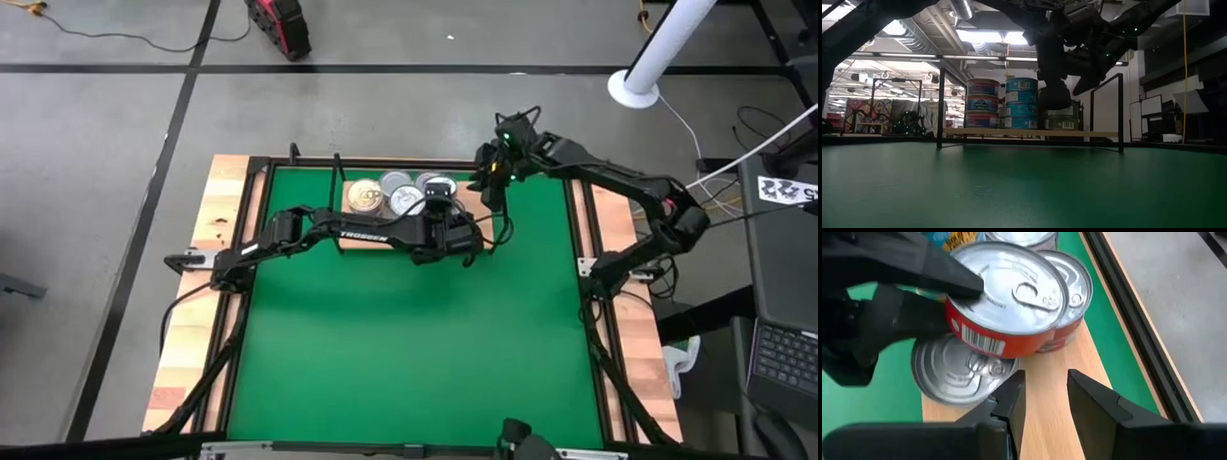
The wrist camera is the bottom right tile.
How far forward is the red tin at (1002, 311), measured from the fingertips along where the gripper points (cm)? 3.1 cm
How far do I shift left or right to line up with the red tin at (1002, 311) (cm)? left 2.4 cm
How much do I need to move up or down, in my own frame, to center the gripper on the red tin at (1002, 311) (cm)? up 3.1 cm
